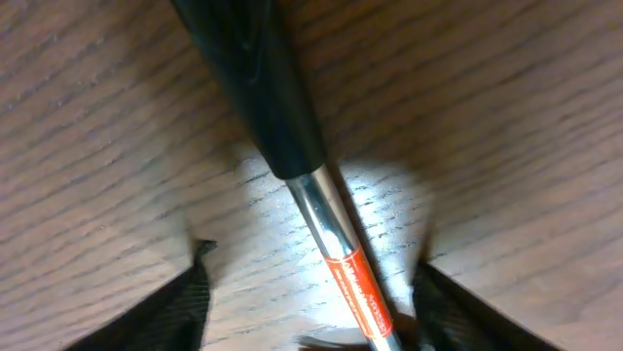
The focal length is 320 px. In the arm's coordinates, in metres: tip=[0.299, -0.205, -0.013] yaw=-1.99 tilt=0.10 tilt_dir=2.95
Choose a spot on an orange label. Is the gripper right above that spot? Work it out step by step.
Orange label: at (358, 292)
Going straight down, the gripper lands at: (307, 281)
Offset right in the image ≈ 0.014 m
Offset up in the image ≈ 0.006 m (as if seen from straight overhead; perspective puts the point's pixel below the landing spot)
Image right, in the arm's axes = (cos(yaw), sin(yaw)) = (cos(-1.99), sin(-1.99)) = (-0.407, -0.913)
Image up, in the arm's axes = (-sin(yaw), cos(yaw)) = (0.913, -0.407)
Move = offset right × image right + offset up × image up = 0.014 × (-0.407, -0.913) + 0.006 × (0.913, -0.407) = (0.000, -0.015) m
New position = tip + move = (0.299, -0.205) + (0.000, -0.015) = (0.299, -0.220) m
Distance to move = √(0.000² + (-0.015)²) = 0.015 m
Lined up (within 0.02 m)? 0.015 < 0.02, so yes
